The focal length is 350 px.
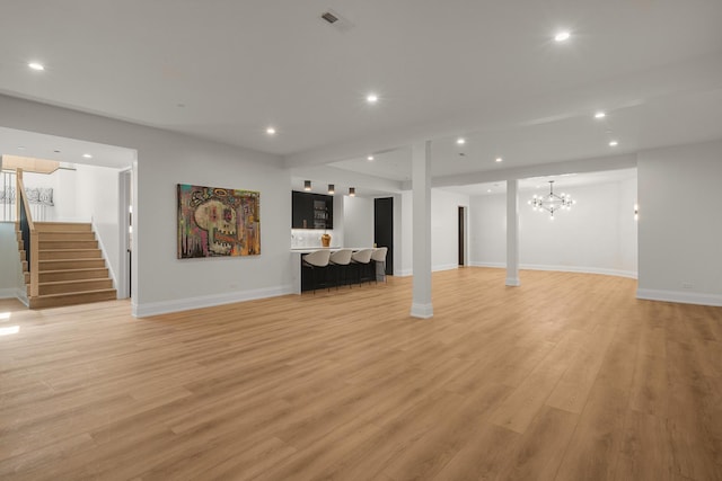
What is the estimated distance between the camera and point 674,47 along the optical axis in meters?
3.16

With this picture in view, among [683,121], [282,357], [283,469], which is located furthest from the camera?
[683,121]

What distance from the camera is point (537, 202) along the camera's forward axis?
472 inches

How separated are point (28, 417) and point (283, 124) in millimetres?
4339

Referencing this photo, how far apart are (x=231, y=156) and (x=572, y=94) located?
545 cm

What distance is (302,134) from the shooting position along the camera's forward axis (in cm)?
589

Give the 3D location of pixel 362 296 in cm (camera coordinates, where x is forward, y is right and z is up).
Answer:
(711, 3, -114)

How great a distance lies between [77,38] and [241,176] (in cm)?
372

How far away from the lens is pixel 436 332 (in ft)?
14.4

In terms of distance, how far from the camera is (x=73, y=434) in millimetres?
2158

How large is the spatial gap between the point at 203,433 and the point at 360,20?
10.3 ft

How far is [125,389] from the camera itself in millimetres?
2801

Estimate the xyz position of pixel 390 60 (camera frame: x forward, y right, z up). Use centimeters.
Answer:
(341, 29, 175)

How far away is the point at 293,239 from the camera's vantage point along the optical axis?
10.6 meters

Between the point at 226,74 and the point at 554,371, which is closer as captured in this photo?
the point at 554,371

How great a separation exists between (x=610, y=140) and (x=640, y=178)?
146cm

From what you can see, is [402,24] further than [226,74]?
No

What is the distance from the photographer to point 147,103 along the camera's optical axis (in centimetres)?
448

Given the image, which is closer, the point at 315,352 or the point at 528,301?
the point at 315,352

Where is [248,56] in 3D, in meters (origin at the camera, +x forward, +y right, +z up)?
(3.35, -1.07, 1.75)

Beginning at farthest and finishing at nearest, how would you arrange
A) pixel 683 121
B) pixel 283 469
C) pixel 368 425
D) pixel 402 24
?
pixel 683 121 > pixel 402 24 > pixel 368 425 > pixel 283 469

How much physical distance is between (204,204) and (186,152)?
90cm

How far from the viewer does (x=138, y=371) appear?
3191 millimetres
